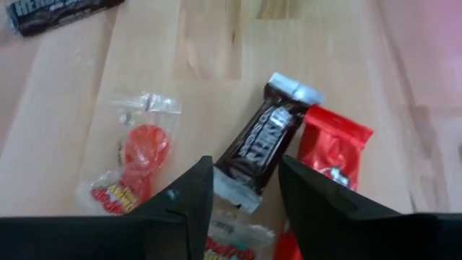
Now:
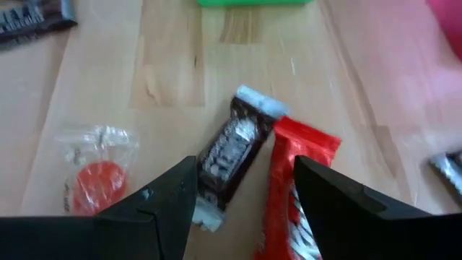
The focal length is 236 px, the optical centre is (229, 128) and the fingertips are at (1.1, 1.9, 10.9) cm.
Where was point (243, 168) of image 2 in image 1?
[278, 153]
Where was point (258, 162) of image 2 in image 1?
[291, 149]
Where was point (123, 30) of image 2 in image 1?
[165, 5]
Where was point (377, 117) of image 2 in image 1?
[416, 98]
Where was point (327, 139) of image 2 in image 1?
[358, 129]
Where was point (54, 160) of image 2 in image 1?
[109, 120]
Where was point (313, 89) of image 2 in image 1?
[350, 70]
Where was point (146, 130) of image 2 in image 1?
[187, 100]
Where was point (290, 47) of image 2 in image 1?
[328, 23]
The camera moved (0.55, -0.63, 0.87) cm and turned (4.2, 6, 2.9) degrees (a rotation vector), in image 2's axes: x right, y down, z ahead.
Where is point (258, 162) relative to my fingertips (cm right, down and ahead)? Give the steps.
In image 1: (291, 149)
Lens distortion: small
Without the rotation = (291, 149) rotated by (-4.2, -6, -2.9) degrees = (267, 163)
Parallax in x = 267 - 258 = 9 px, too small to triangulate
Depth ≈ 12.4 cm
Right of the camera = (x - centre x) * depth / focal length = (258 - 229) * 12.4 / 236 = 1.5 cm
Down from the camera = (y - centre y) * depth / focal length = (162 - 128) * 12.4 / 236 = 1.8 cm
From the fingertips = (right, down, depth) - fingertips = (1.5, 1.8, 12.4) - (1.1, 1.9, 10.9) = (0.4, -0.1, 1.5) cm
Between the fingers? maybe
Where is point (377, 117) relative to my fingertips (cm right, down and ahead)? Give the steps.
In image 1: (416, 98)
Lens distortion: small
Without the rotation = (416, 98) rotated by (-4.2, -6, -2.9) degrees = (376, 109)
Parallax in y = 109 - 117 = -8 px, too small to triangulate
Depth ≈ 14.4 cm
Right of the camera = (x - centre x) * depth / focal length = (377 - 229) * 14.4 / 236 = 9.0 cm
Down from the camera = (y - centre y) * depth / focal length = (117 - 128) * 14.4 / 236 = -0.7 cm
From the fingertips = (right, down, depth) - fingertips = (9.0, -0.7, 14.4) - (1.1, 1.9, 10.9) = (7.9, -2.6, 3.5) cm
Between the fingers? no
